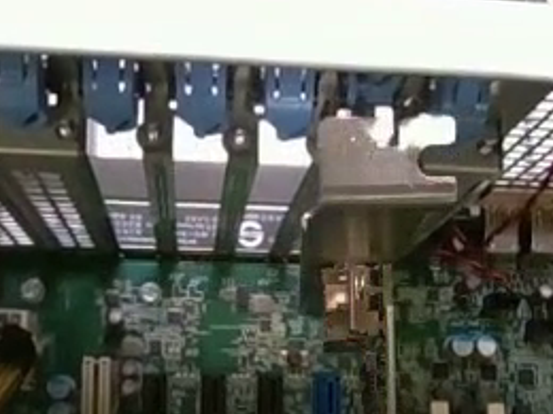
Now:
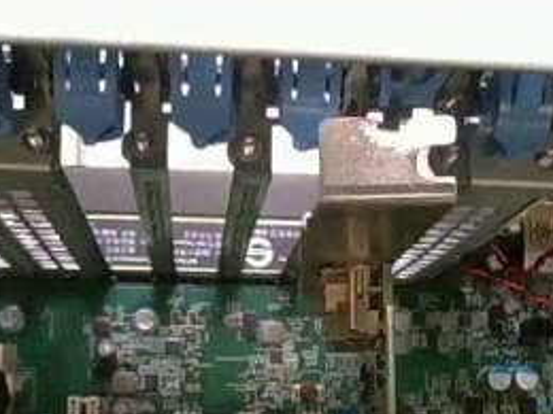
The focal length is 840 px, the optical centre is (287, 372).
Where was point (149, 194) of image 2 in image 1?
[157, 176]
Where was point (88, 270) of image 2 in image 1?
[101, 248]
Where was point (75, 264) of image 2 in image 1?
[90, 241]
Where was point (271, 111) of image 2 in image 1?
[258, 108]
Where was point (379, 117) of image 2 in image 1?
[349, 114]
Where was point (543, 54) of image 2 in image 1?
[475, 64]
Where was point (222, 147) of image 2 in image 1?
[218, 138]
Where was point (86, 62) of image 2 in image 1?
[108, 67]
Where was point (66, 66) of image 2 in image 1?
[93, 71]
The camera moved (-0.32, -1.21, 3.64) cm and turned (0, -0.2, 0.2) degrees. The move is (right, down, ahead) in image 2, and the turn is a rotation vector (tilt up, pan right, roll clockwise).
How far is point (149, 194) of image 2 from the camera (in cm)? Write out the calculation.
In image 1: (157, 176)
Lens distortion: small
Corrected for the turn = (157, 176) rotated by (0, 0.2, -0.2) degrees = (159, 177)
Parallax in y = 177 − 194 = -17 px
Pixels from centre = 177 − 372 = -195 px
Depth = (focal length × move down − pixels from centre × move ahead) / parallax = (840 × (-1.21) − (-195) × 3.64) / (-17) = (-1016.4 − (-709.8)) / (-17) = -306.6 / (-17) = 18.0 cm
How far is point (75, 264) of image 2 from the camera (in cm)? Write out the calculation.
In image 1: (90, 241)
Lens distortion: small
Corrected for the turn = (90, 241) rotated by (0, 0.2, -0.2) degrees = (93, 242)
Parallax in y = 242 − 264 = -22 px
Pixels from centre = 242 − 372 = -130 px
Depth = (focal length × move down − pixels from centre × move ahead) / parallax = (840 × (-1.21) − (-130) × 3.64) / (-22) = (-1016.4 − (-473.2)) / (-22) = -543.2 / (-22) = 24.7 cm
